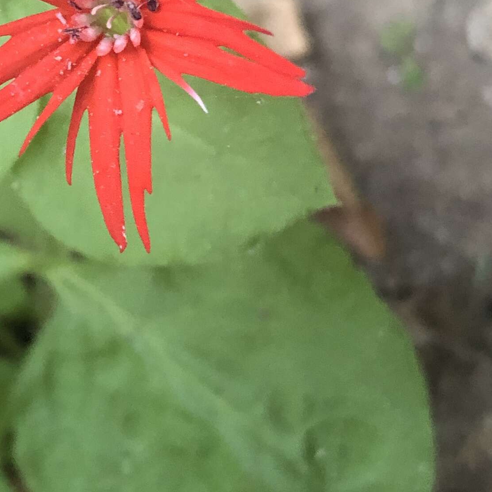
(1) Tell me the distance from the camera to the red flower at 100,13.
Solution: Depth: 12.0 centimeters.
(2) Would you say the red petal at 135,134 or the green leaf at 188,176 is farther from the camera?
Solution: The green leaf.
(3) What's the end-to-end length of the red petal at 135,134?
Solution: close to 1.9 centimeters
